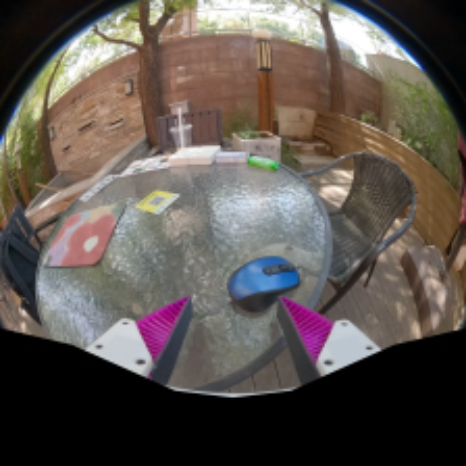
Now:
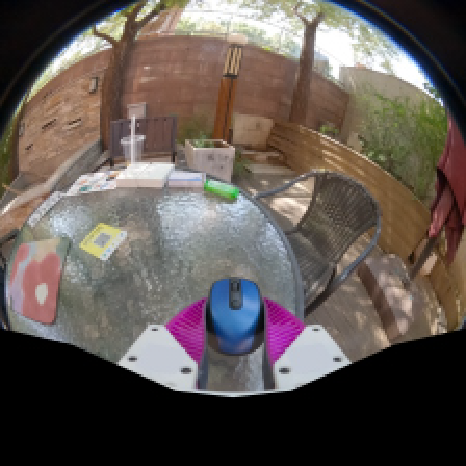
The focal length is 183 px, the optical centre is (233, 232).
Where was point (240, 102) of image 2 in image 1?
[280, 95]
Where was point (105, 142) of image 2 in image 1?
[152, 140]
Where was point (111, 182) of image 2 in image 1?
[164, 163]
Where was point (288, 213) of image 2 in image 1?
[335, 200]
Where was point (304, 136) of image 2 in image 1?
[346, 125]
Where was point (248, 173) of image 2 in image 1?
[296, 163]
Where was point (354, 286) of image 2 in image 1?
[397, 275]
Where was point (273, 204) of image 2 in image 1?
[321, 192]
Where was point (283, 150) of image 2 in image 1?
[328, 140]
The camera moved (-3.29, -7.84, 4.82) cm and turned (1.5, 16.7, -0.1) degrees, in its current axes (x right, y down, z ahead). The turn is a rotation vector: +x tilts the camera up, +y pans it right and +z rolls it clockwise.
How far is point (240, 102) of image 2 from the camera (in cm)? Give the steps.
Match in image 1: (280, 95)
Lens distortion: too large to triangulate
Estimated depth ~ 281.3 cm
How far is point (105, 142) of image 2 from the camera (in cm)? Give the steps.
Match in image 1: (152, 140)
Lens distortion: too large to triangulate
Estimated depth ~ 214.1 cm
